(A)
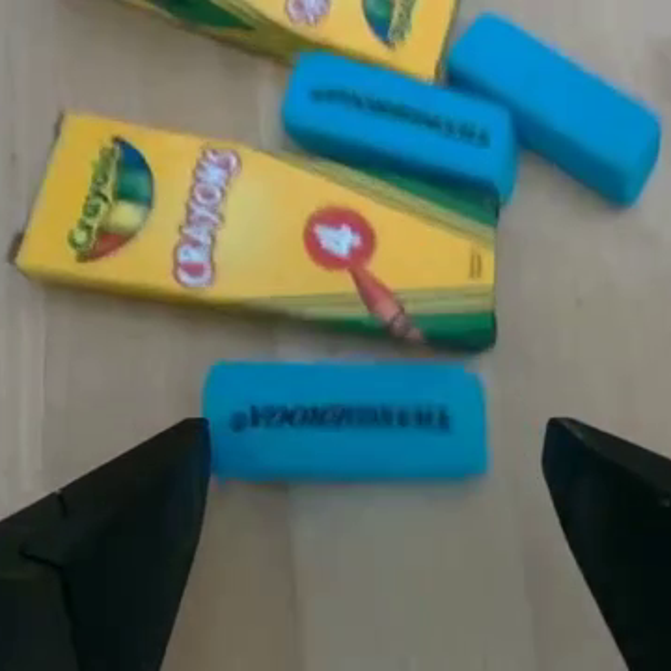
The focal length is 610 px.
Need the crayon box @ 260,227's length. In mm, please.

About 96 mm.

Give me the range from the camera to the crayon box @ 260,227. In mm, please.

125 mm.

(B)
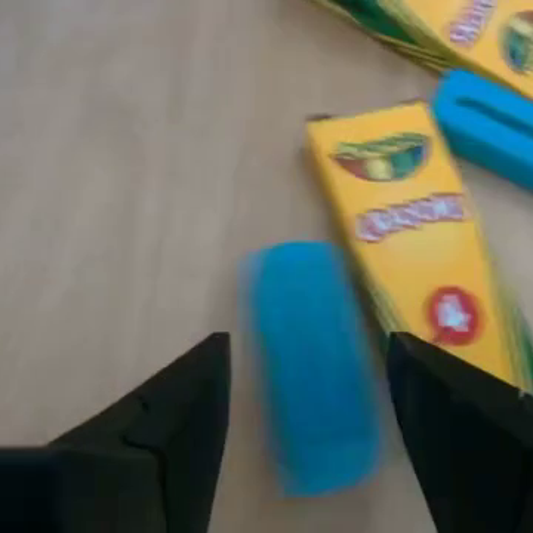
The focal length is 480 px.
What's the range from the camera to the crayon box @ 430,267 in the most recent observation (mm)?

Roughly 122 mm.

